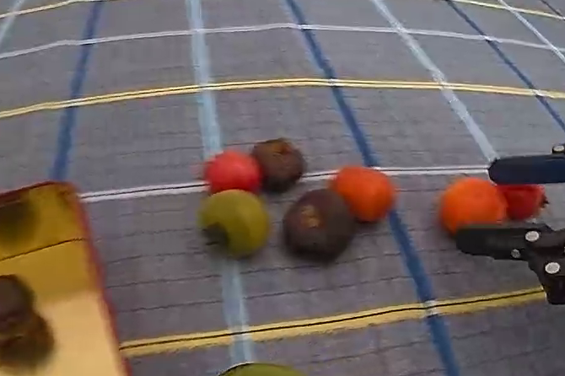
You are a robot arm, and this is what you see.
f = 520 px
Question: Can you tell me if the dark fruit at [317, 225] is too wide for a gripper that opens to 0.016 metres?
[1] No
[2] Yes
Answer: [2] Yes

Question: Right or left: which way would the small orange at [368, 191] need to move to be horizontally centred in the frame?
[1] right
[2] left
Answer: [2] left

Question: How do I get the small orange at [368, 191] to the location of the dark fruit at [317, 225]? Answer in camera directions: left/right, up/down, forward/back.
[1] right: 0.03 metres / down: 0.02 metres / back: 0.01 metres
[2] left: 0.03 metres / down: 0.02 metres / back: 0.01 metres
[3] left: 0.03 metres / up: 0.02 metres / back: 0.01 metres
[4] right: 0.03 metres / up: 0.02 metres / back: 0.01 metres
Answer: [2] left: 0.03 metres / down: 0.02 metres / back: 0.01 metres

